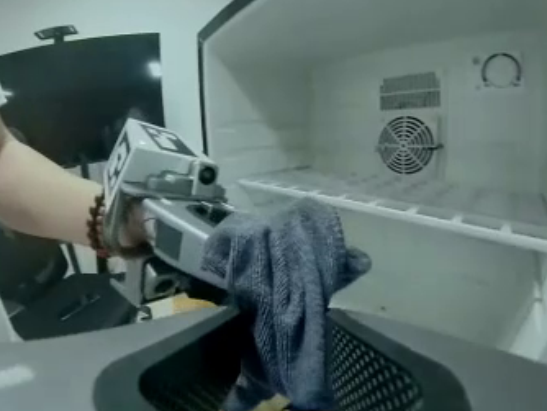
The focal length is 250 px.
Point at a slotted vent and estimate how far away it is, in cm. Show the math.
Position in the image: (405, 141)
Edges: (382, 156), (431, 132)
Apparent size = sqrt((431 - 382)**2 + (156 - 132)**2) = 55 px
Physical size ~ 7.6 cm
Distance = focal length * physical size / apparent size = 250 * 7.6 / 55 = 34.5 cm
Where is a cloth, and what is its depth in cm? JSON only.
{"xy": [285, 264], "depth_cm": 10.1}
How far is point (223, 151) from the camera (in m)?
0.34
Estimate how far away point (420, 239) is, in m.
0.34
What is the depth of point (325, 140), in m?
0.44
